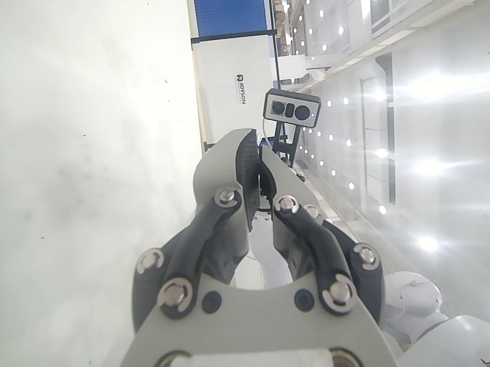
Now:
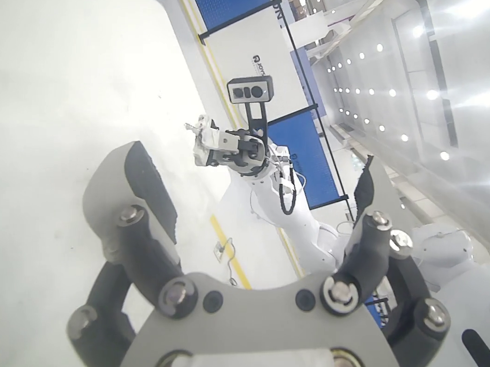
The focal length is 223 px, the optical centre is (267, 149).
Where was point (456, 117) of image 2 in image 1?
[397, 178]
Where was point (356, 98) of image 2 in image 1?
[316, 140]
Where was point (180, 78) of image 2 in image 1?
[185, 70]
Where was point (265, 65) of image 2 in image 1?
[246, 85]
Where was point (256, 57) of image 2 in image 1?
[240, 76]
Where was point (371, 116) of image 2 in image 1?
[326, 159]
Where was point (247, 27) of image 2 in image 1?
[236, 46]
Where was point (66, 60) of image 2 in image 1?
[98, 1]
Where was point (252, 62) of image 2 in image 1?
[234, 79]
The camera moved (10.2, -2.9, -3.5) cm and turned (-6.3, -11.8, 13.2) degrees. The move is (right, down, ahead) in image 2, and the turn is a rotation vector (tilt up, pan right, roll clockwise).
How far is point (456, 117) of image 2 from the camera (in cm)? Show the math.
Match in image 1: (397, 178)
Lens distortion: too large to triangulate
Depth ≈ 351.6 cm
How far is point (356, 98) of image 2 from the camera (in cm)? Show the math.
Match in image 1: (316, 140)
Lens distortion: small
With the camera's turn undone = (316, 140) rotated by (6.3, 11.8, -13.2) degrees = (361, 96)
Disparity in x = 361 − 356 = 5 px, too small to triangulate
Depth ≈ 632.8 cm
